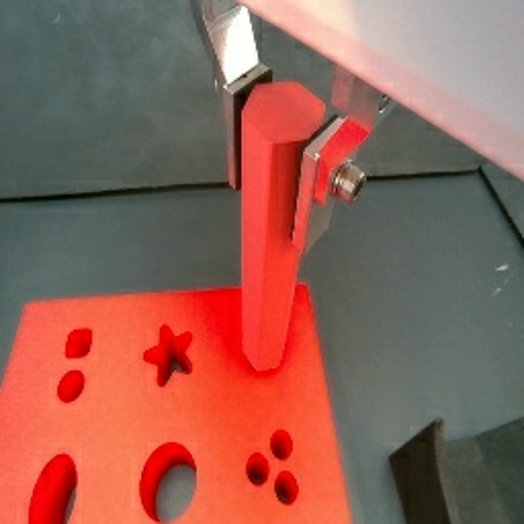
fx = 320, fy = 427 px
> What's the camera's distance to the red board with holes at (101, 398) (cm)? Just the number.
22.5
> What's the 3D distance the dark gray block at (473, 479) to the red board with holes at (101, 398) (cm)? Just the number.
29.3
